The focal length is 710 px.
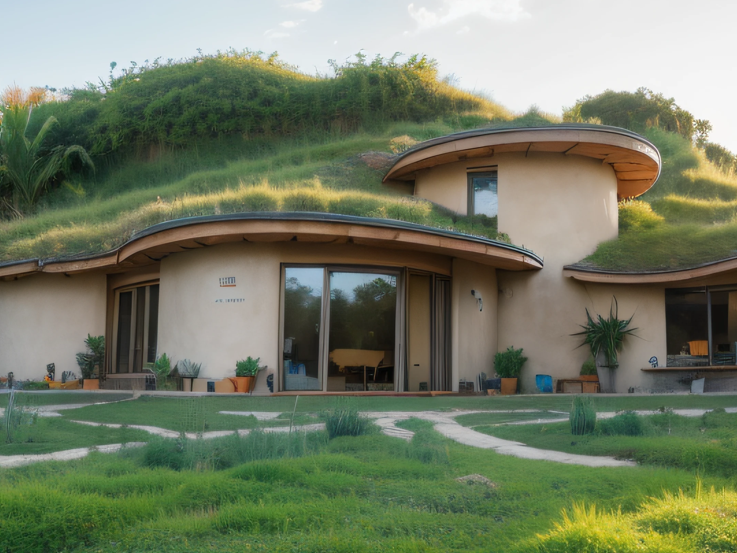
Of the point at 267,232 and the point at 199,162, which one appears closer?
the point at 267,232

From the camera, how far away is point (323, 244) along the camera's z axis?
1246cm

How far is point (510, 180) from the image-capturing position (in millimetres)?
15463

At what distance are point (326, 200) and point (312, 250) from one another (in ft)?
4.94

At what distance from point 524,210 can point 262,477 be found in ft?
38.5

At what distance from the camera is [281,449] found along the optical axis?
562cm

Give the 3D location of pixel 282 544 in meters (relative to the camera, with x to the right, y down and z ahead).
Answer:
(-0.40, 1.25, 3.34)

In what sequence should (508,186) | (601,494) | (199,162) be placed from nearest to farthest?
1. (601,494)
2. (508,186)
3. (199,162)

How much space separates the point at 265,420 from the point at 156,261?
7.23 meters

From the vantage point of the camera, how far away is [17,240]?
1645cm

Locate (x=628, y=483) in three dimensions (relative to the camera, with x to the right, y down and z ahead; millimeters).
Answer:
(1628, 1290, 4397)

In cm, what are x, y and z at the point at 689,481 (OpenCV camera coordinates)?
(203, 129, 442)

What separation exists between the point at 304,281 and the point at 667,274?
746 centimetres

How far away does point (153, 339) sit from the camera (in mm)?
14424

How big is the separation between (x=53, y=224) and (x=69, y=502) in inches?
598

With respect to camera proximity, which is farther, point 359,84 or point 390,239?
point 359,84

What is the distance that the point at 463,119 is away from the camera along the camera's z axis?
26.8 metres

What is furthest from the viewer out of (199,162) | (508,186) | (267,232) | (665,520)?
(199,162)

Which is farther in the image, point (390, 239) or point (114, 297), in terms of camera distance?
point (114, 297)

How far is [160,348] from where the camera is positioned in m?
13.3

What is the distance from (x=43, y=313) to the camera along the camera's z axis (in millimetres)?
15634

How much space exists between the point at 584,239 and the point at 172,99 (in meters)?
16.3

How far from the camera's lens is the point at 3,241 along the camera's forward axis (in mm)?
16648
